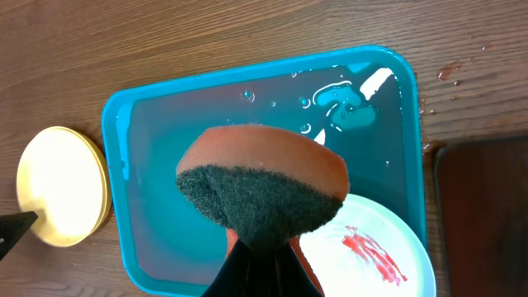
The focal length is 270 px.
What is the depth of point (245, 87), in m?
0.33
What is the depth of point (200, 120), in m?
0.36
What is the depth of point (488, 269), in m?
0.27
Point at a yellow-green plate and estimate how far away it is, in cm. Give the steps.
Location: (63, 192)
Endpoints: (54, 127), (70, 245)
Span in pixels = √((70 - 54)² + (245 - 127)²) = 119 px
Physical span ≈ 19.5 cm
Depth = focal length · physical span / span in pixels = 270 · 19.5 / 119 = 44.2 cm
